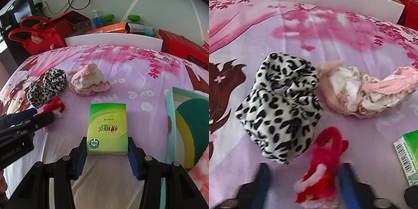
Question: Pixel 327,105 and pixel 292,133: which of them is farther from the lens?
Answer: Pixel 327,105.

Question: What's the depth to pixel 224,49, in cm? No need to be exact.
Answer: 20 cm.

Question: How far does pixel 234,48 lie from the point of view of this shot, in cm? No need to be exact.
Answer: 20 cm.

